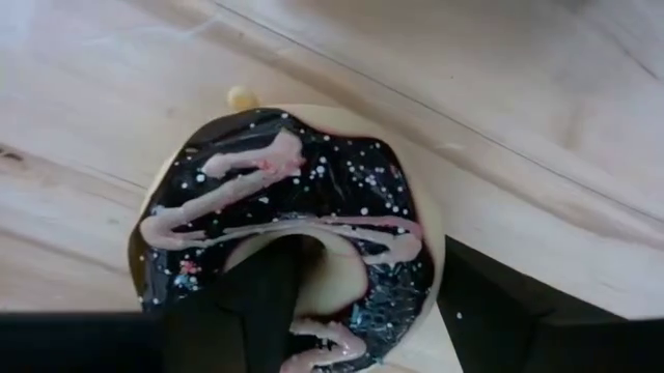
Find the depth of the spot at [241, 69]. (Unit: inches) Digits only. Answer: 3.6
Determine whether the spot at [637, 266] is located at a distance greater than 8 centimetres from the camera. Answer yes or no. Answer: Yes
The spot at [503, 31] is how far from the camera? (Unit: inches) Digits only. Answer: 3.7
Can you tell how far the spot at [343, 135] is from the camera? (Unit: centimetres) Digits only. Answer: 7.2
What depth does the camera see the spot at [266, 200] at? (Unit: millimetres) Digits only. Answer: 72
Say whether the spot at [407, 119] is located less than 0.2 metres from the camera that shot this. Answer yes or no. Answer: Yes
